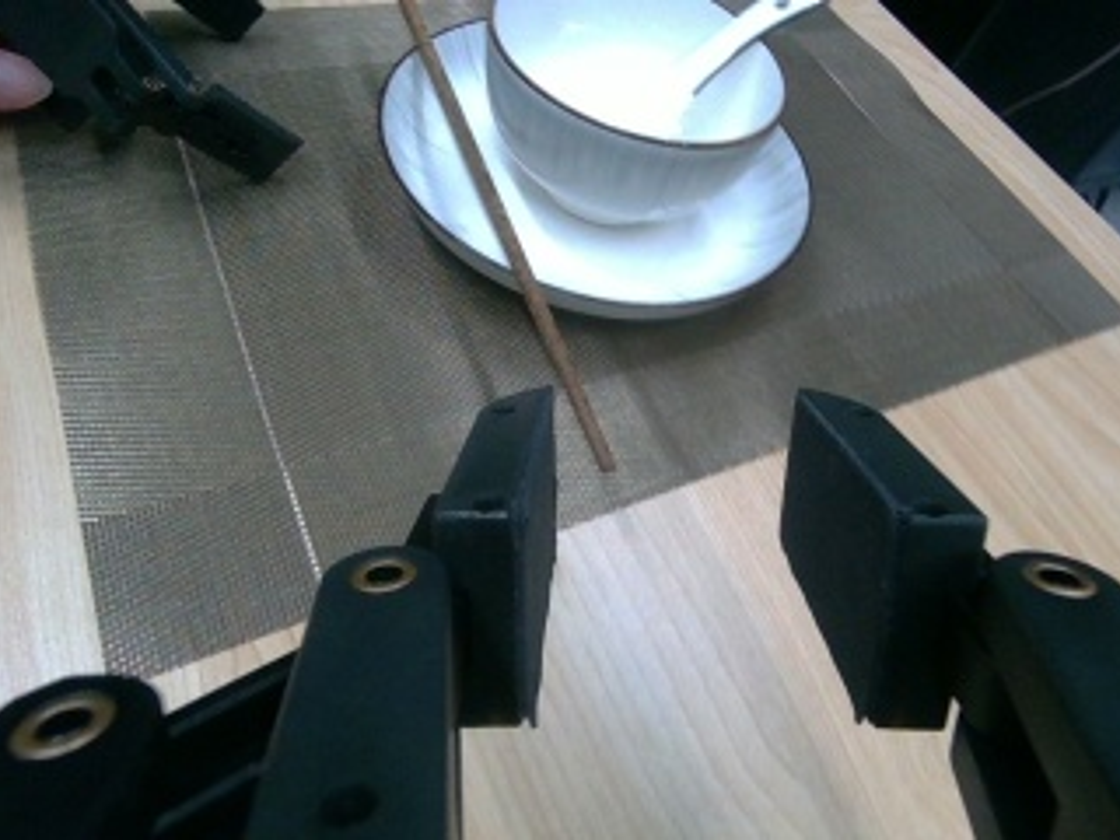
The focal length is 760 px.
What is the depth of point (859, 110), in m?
0.43
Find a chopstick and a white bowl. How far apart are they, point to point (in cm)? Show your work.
Chopstick: at (540, 309), depth ≈ 26.9 cm
White bowl: at (631, 166), depth ≈ 25.7 cm
Offset in the image plane ≈ 5.6 cm
Depth offset = 26.9 - 25.7 = 1.2 cm
Total distance = √(offset in the image plane² + depth offset²) = √(5.6² + 1.2²) = 5.7 cm
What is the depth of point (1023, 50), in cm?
120.7
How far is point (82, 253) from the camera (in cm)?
26.4
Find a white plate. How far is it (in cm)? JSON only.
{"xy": [642, 271], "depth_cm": 31.1}
